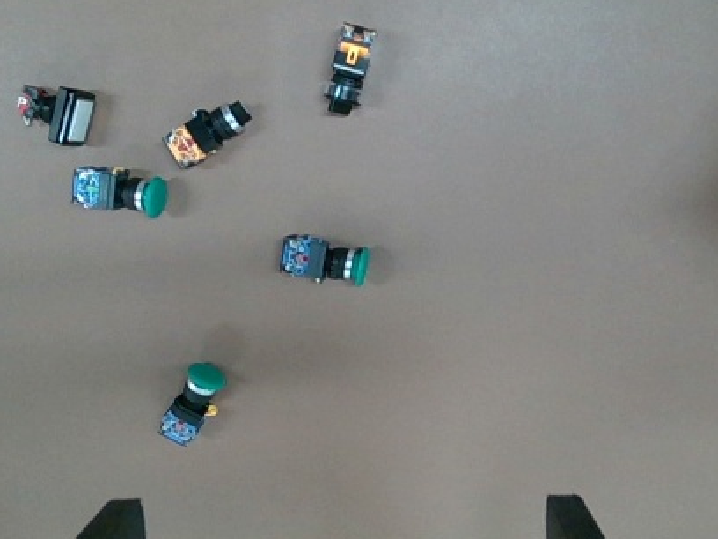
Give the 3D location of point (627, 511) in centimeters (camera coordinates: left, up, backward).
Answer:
(-27.7, -25.0, -69.1)

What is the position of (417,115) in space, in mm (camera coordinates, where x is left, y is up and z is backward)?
(-54, 141, -622)

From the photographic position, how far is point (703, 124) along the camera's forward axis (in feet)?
1.989

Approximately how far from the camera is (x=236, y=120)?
24.02 inches

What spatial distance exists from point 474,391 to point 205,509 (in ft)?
1.009

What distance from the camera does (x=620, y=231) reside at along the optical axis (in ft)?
2.074

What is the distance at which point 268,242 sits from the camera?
65.6cm

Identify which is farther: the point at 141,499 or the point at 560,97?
the point at 141,499

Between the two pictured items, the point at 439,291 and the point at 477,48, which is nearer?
the point at 477,48

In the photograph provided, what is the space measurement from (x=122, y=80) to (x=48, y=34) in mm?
77

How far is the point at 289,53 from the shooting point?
0.618 m

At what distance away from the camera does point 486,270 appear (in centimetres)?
64.8

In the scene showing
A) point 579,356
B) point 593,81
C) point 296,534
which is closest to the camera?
point 593,81

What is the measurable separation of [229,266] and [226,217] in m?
0.048

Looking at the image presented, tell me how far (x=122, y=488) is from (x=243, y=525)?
13.2cm

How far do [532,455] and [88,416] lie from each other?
45.3 centimetres

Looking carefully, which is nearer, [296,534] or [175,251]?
[175,251]

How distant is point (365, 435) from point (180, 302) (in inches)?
8.93

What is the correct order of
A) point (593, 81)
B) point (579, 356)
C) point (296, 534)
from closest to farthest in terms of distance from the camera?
point (593, 81)
point (579, 356)
point (296, 534)

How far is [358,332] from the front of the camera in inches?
26.36

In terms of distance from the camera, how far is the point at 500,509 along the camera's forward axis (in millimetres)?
699

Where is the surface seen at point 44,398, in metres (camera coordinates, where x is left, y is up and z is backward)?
(0.319, -0.131, -0.705)

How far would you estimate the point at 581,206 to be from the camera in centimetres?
63.0
